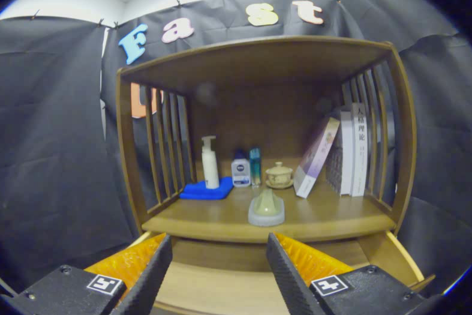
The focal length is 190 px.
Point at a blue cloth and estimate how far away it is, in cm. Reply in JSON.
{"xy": [195, 191], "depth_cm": 55.6}
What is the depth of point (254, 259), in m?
0.384
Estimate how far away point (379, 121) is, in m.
0.309
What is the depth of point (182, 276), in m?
0.331
